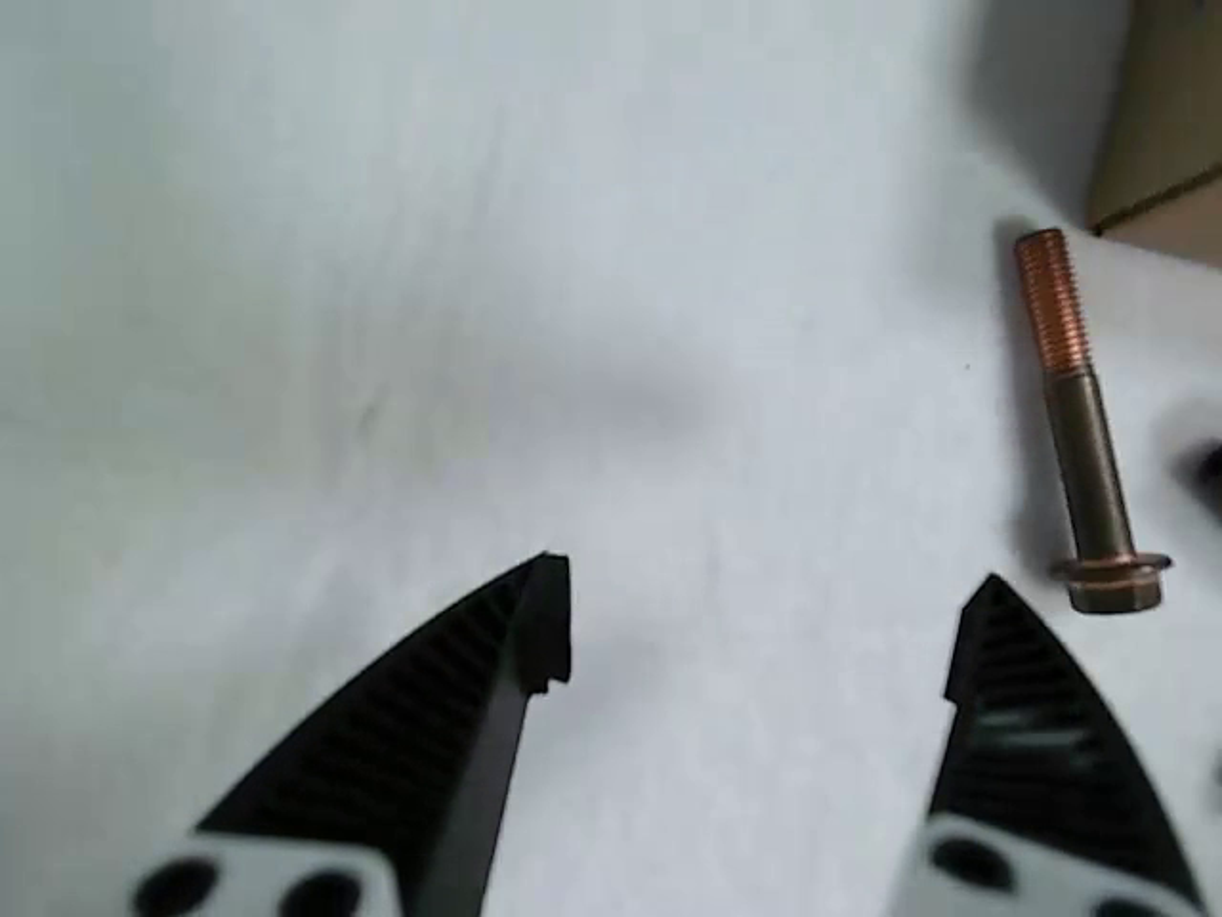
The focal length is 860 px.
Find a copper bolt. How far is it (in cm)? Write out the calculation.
Location: (1081, 432)
Opposite edges: (1017, 275), (1127, 611)
Apparent size = √((1127 − 1017)² + (611 − 275)²) = 354 px
Real size ≈ 6.7 cm
Depth = focal length × real size / apparent size = 860 × 6.7 / 354 = 16.3 cm
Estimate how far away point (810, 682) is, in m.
0.171
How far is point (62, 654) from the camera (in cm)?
17.0
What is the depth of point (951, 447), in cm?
17.1
